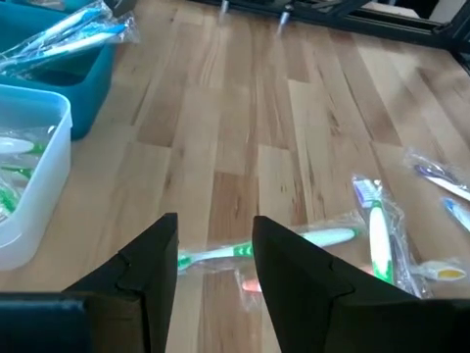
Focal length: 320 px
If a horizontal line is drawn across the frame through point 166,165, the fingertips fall below it.
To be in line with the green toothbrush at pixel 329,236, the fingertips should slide 110 mm right.
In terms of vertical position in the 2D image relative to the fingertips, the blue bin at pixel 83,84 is further up.
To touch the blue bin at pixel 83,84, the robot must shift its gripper 99 mm left, 39 mm up and 181 mm forward.
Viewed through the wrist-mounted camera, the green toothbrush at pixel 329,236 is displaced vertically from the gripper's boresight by 83 mm down.
